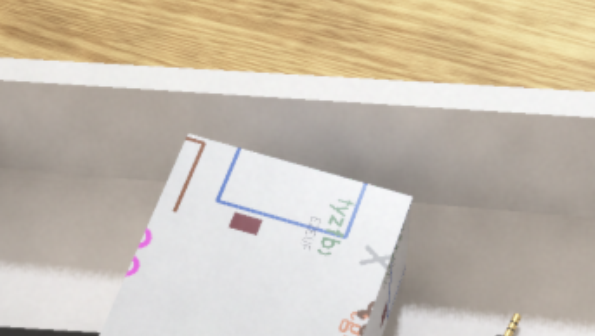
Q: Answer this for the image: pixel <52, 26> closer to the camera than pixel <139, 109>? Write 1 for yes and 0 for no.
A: 0
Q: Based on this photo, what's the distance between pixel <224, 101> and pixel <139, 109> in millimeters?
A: About 49 millimetres
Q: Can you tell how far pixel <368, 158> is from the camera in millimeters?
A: About 897 millimetres
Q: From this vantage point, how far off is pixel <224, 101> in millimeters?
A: About 898 millimetres
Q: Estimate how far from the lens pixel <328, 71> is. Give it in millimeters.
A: About 988 millimetres
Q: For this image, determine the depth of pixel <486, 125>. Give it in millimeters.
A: About 848 millimetres
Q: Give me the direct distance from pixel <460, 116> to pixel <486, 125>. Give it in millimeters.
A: About 12 millimetres
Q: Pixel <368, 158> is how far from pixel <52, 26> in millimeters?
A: About 248 millimetres
